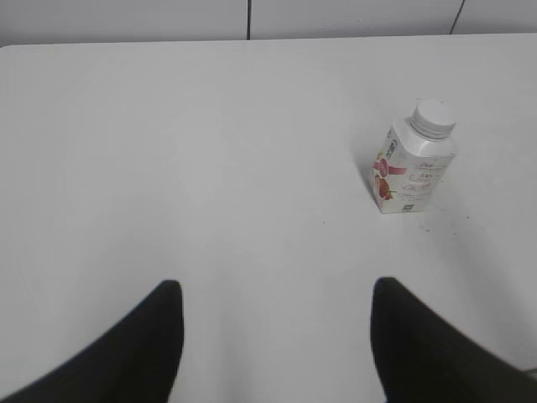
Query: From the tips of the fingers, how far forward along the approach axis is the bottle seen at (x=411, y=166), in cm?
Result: ~25.8 centimetres
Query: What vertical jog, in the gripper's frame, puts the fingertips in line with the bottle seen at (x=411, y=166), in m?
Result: down by 0.039 metres
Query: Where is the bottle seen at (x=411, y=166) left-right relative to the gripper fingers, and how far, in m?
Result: right by 0.124 metres
